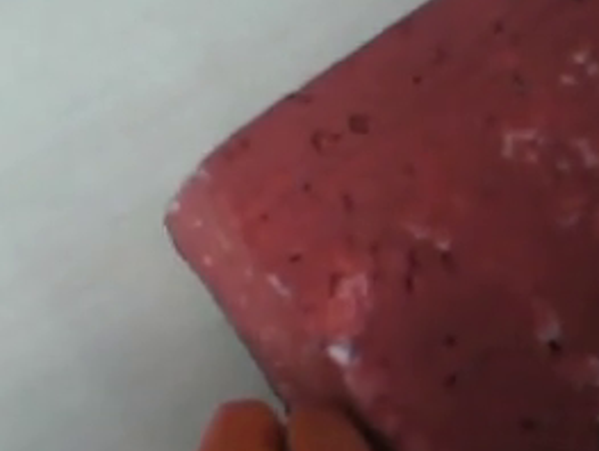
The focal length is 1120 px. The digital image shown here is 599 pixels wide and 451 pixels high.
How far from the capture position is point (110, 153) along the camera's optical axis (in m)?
0.164

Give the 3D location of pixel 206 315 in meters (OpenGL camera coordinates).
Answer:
(-0.014, -0.013, -0.163)

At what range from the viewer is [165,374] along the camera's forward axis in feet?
0.529

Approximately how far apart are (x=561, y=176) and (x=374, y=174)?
19mm

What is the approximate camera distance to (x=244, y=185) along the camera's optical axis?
0.375 feet

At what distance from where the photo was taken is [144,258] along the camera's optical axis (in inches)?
6.41

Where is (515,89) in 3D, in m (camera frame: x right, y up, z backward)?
(0.022, 0.014, -0.117)

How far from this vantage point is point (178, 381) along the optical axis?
6.36 inches

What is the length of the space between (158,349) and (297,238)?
0.055 metres

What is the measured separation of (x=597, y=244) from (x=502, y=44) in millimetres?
23

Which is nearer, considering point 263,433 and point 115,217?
point 263,433

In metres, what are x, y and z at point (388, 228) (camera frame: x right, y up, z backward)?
(0.009, 0.000, -0.113)

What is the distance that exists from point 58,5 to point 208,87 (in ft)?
0.083

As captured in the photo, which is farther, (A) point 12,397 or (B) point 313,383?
(A) point 12,397

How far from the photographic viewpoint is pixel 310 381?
118mm

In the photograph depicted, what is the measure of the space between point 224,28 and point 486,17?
0.059 metres

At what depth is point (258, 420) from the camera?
0.364ft

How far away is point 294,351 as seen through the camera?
0.117 m

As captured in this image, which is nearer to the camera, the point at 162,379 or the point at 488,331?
the point at 488,331

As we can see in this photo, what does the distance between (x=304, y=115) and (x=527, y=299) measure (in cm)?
2.9

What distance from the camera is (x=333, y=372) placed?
111 mm
